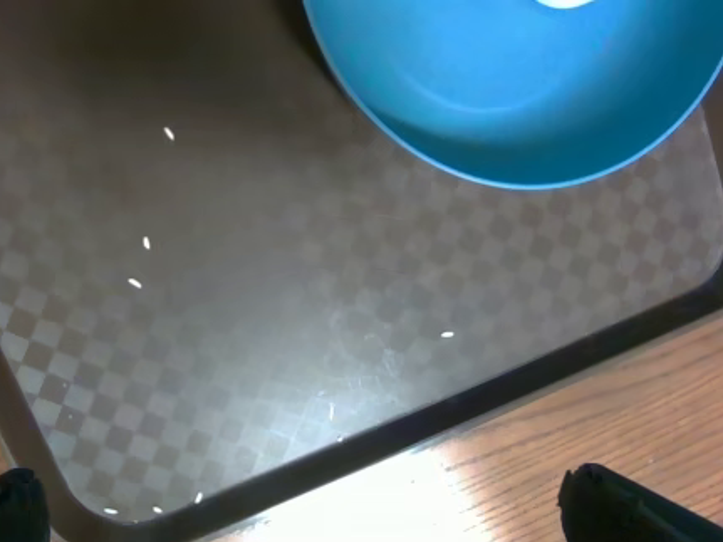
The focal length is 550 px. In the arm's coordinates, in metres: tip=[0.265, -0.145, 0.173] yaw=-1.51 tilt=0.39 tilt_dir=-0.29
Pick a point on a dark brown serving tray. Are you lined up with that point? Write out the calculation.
Dark brown serving tray: at (242, 302)
Going straight down, the gripper lands at: (248, 338)
Gap right in the image ~ -0.003 m
Gap up in the image ~ 0.018 m
Image right, in the arm's axes = (cos(yaw), sin(yaw)) = (cos(-1.51), sin(-1.51)) = (0.061, -0.998)
Image up, in the arm's axes = (-sin(yaw), cos(yaw)) = (0.998, 0.061)
Move = gap right * image right + gap up * image up = -0.003 * (0.061, -0.998) + 0.018 * (0.998, 0.061) = (0.018, 0.004) m
Target = tip + move = (0.265, -0.145) + (0.018, 0.004) = (0.283, -0.141) m
Distance to move = sqrt(0.018**2 + 0.004**2) = 0.018 m
Lined up (within 0.02 m)? 0.018 < 0.02, so yes
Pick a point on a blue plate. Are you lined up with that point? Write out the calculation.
Blue plate: at (525, 91)
Going straight down, the gripper lands at: (248, 338)
Gap right in the image ~ 0.140 m
Gap up in the image ~ 0.127 m
Image right, in the arm's axes = (cos(yaw), sin(yaw)) = (cos(-1.51), sin(-1.51)) = (0.061, -0.998)
Image up, in the arm's axes = (-sin(yaw), cos(yaw)) = (0.998, 0.061)
Move = gap right * image right + gap up * image up = 0.140 * (0.061, -0.998) + 0.127 * (0.998, 0.061) = (0.135, -0.132) m
Target = tip + move = (0.265, -0.145) + (0.135, -0.132) = (0.400, -0.277) m
Distance to move = sqrt(0.135**2 + (-0.132)**2) = 0.189 m
Lined up (within 0.02 m)? 0.189 >= 0.02, so no
